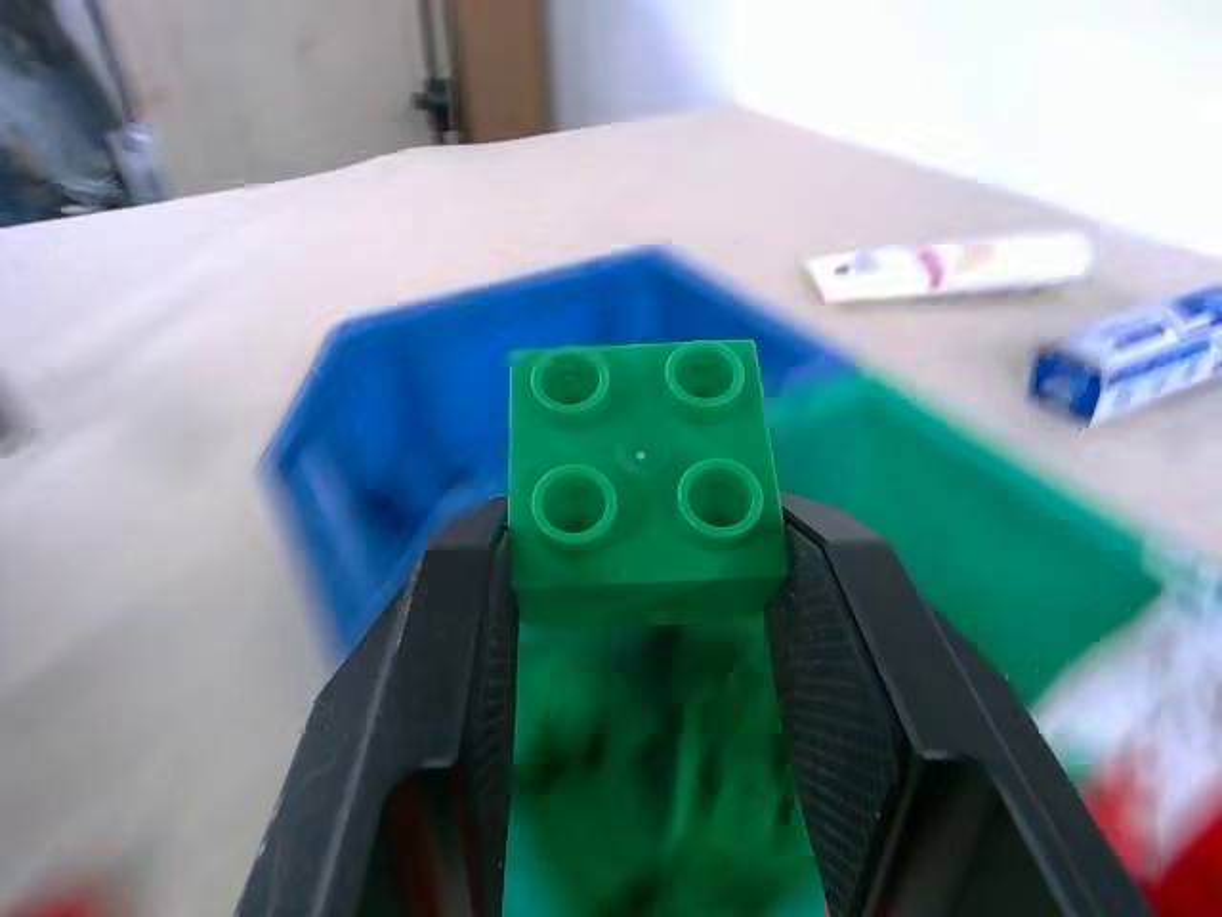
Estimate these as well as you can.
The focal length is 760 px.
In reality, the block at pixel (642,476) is 1.2 inches wide.
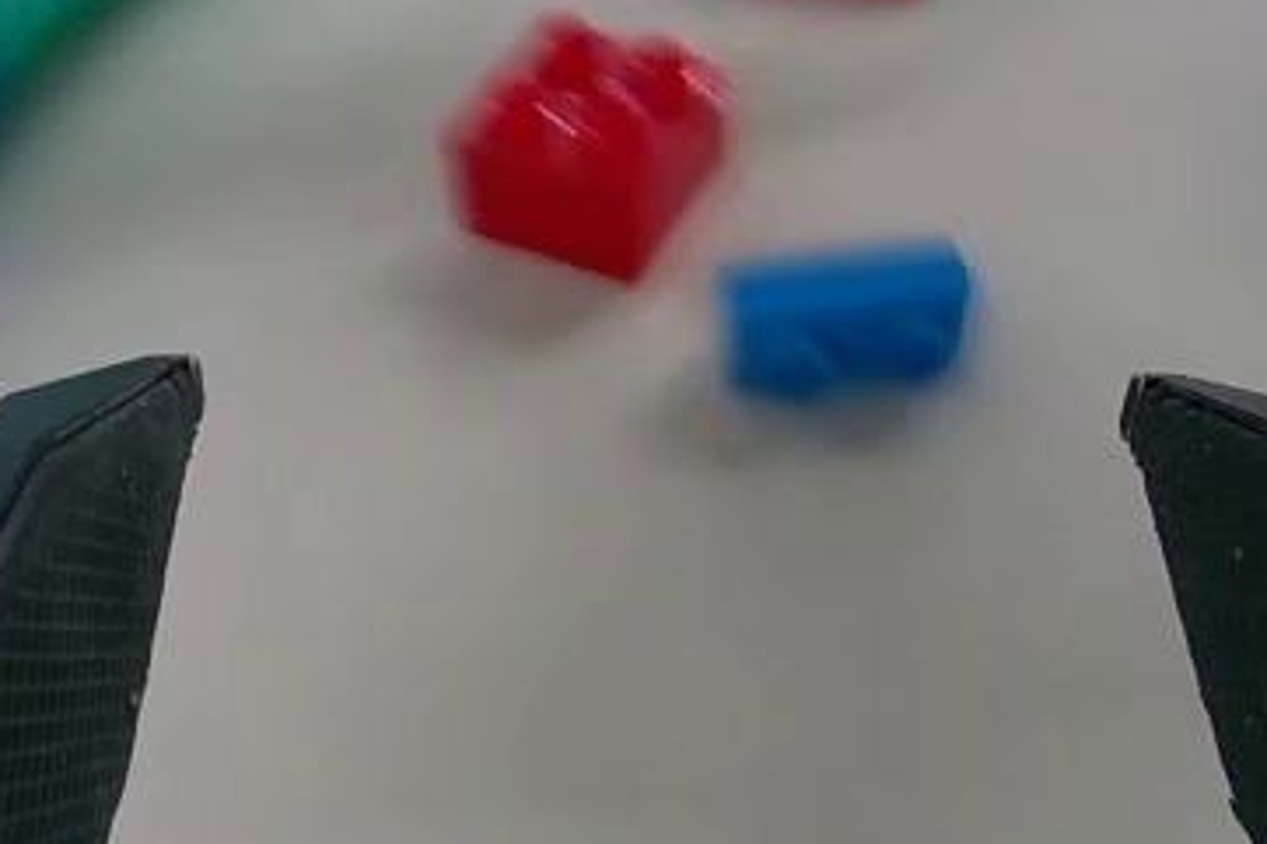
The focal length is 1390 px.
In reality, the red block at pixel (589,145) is 1.4 inches wide.
